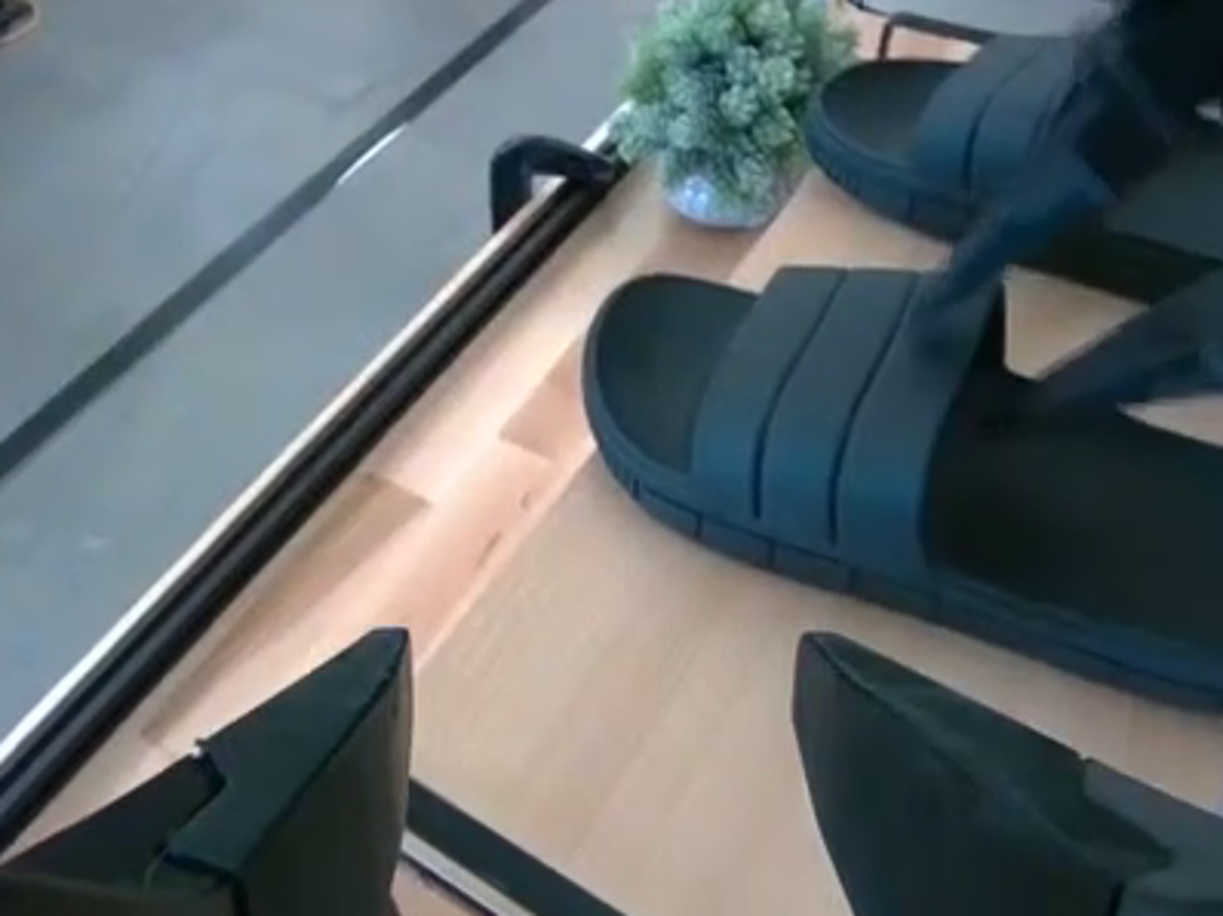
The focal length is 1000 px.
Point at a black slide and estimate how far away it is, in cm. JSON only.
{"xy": [831, 438], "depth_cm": 26.8}
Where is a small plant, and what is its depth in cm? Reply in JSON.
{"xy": [735, 56], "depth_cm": 53.6}
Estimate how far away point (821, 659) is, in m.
0.098
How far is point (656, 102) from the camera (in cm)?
55.7
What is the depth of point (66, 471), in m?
1.736
